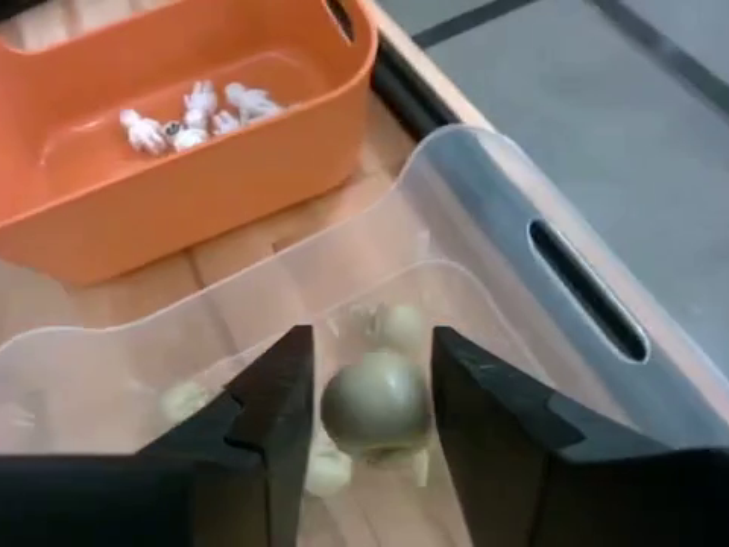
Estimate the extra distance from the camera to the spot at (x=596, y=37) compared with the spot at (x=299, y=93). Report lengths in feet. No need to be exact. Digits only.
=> 4
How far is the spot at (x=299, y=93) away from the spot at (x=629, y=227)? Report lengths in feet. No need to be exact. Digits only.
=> 4
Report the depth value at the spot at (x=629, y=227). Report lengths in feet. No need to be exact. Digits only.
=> 4
